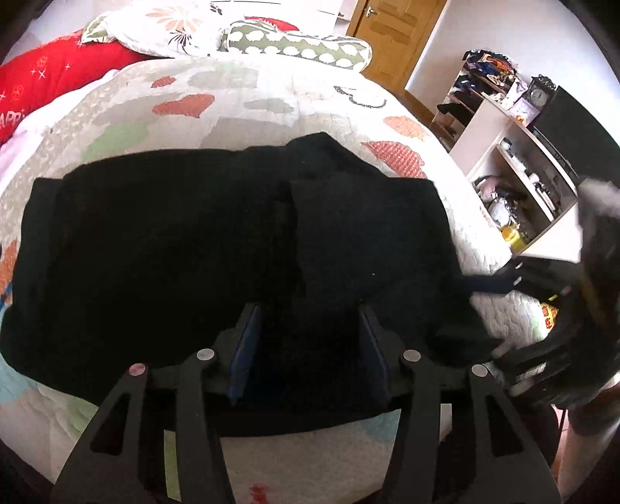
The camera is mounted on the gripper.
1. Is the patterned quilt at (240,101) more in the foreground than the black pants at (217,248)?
no
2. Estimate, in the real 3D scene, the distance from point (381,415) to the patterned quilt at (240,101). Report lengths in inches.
15.0 inches
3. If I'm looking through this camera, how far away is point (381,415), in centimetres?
11.7 centimetres
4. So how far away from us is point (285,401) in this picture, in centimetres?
10.7 centimetres
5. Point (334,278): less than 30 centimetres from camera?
yes
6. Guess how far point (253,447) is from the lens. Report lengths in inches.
3.7 inches
